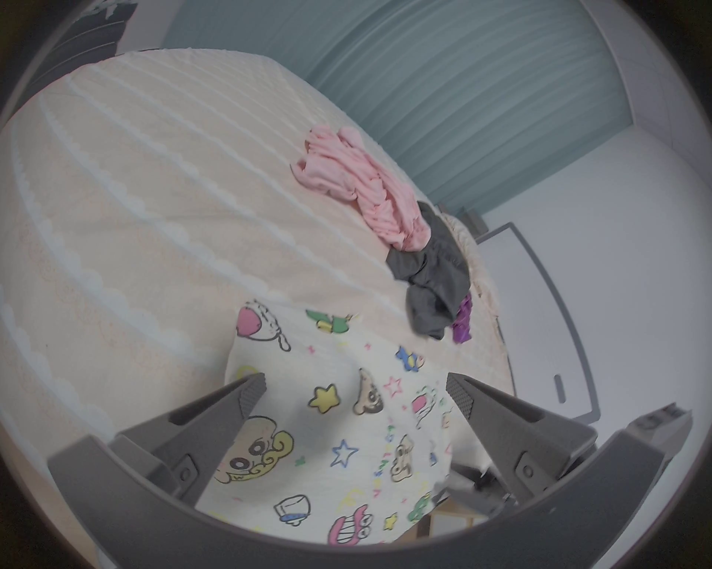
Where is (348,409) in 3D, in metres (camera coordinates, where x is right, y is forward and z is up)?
(-0.005, 0.130, -0.094)

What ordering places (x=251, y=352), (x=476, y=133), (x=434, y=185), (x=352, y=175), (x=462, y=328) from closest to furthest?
(x=251, y=352) → (x=352, y=175) → (x=462, y=328) → (x=476, y=133) → (x=434, y=185)

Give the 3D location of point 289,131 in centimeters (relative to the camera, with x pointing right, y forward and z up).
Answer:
(-14.1, 33.8, 33.5)

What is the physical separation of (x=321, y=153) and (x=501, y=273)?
141.5 cm

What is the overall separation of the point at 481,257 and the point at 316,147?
122.7cm

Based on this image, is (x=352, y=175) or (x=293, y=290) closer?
(x=293, y=290)

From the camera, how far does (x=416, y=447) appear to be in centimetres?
16.1

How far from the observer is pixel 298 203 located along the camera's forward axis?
0.262 metres

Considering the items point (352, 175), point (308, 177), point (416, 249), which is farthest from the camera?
point (416, 249)

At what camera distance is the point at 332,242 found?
10.89 inches

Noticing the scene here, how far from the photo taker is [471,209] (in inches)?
63.07

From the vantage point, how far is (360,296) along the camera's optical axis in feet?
0.872

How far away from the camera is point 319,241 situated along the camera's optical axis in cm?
25.8

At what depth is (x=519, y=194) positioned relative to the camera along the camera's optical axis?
1.327 meters

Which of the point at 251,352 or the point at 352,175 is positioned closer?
the point at 251,352

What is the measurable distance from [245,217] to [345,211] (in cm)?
19.3

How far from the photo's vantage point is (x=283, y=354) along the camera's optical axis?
0.121 m

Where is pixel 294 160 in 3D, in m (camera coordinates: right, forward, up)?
(-0.109, 0.303, 0.226)

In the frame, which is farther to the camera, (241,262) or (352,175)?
(352,175)

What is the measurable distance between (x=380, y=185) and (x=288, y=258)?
26.3 centimetres

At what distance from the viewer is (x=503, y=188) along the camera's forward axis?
1337mm

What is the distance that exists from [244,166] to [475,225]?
1.834 metres

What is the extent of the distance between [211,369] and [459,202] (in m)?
1.992
